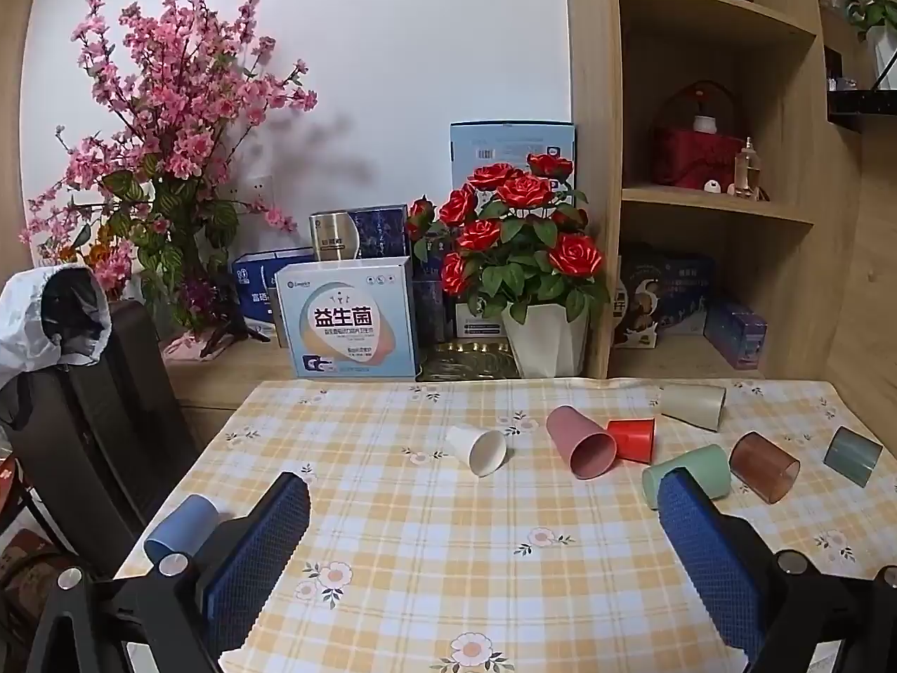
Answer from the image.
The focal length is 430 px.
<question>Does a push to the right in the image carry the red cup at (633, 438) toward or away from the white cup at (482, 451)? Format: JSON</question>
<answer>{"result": "away from"}</answer>
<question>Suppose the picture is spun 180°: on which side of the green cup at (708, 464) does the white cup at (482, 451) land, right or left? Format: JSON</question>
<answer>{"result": "right"}</answer>
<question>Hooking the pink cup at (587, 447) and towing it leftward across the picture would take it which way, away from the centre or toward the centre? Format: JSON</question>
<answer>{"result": "toward the centre"}</answer>
